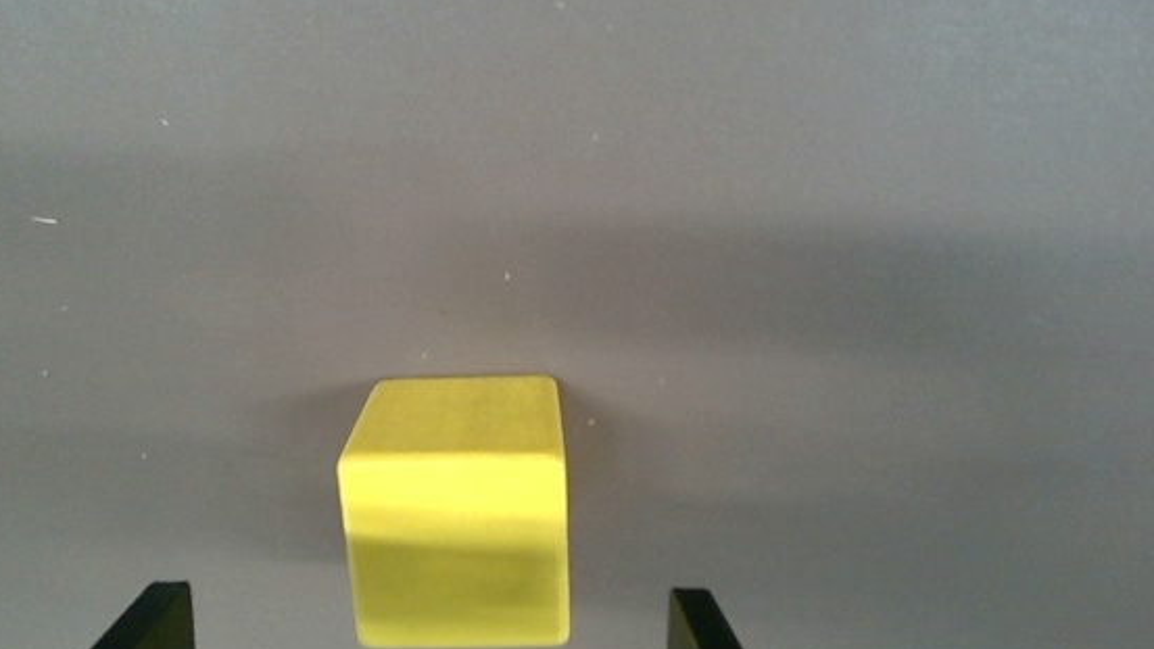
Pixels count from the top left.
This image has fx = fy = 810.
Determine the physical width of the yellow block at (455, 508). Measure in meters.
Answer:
Something like 0.049 m.
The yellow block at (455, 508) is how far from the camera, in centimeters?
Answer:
About 17.3 cm from the camera.
